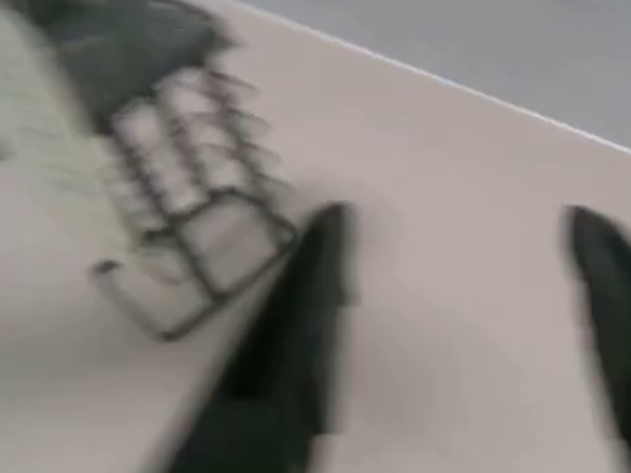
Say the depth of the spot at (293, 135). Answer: 727 mm.
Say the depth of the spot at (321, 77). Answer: 814 mm.
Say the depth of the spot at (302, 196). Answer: 634 mm.
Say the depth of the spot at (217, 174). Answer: 683 mm.
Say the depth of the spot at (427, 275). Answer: 525 mm.
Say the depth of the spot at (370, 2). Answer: 702 mm.
